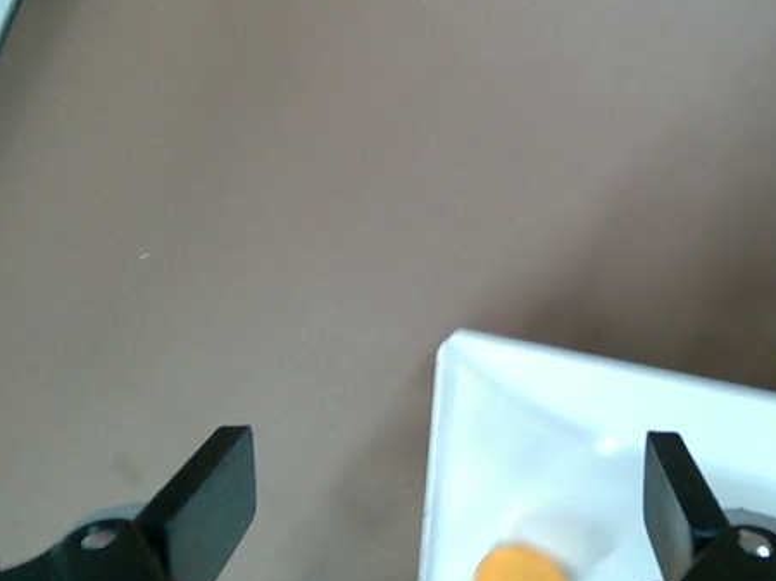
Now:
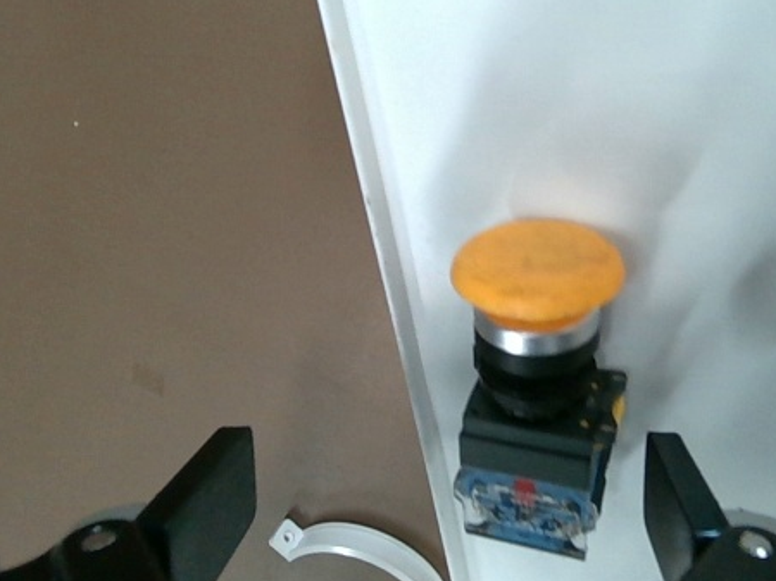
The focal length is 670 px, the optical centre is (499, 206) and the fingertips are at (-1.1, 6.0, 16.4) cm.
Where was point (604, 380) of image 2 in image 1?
out of view
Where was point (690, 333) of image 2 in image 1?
out of view
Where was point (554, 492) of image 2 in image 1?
out of view
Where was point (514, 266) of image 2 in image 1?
out of view
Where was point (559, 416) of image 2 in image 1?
out of view
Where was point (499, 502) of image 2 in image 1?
out of view
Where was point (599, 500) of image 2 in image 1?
out of view
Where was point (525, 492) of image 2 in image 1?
out of view
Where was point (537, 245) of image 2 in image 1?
[525, 575]
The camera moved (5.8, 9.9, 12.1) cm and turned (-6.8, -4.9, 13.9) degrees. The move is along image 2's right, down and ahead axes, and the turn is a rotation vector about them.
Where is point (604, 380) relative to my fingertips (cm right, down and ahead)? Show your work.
Match in image 1: out of view, so can't triangulate
Estimated depth ≈ 18.0 cm
Right of the camera = (x - centre x) · depth / focal length = (604 - 499) · 18.0 / 670 = 2.8 cm
Down from the camera = (y - centre y) · depth / focal length = (380 - 206) · 18.0 / 670 = 4.7 cm
From the fingertips = (right, down, depth) - fingertips = (2.8, 4.7, 18.0) - (-1.1, 6.0, 16.4) = (3.9, -1.3, 1.6) cm
Is that point where the fingertips would close? no
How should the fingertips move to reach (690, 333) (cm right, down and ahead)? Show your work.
Match in image 1: out of view, so can't triangulate
Estimated depth ≈ 17.8 cm
Right of the camera = (x - centre x) · depth / focal length = (690 - 499) · 17.8 / 670 = 5.1 cm
Down from the camera = (y - centre y) · depth / focal length = (333 - 206) · 17.8 / 670 = 3.4 cm
From the fingertips = (right, down, depth) - fingertips = (5.1, 3.4, 17.8) - (-1.1, 6.0, 16.4) = (6.2, -2.6, 1.4) cm
Is that point where the fingertips would close? no
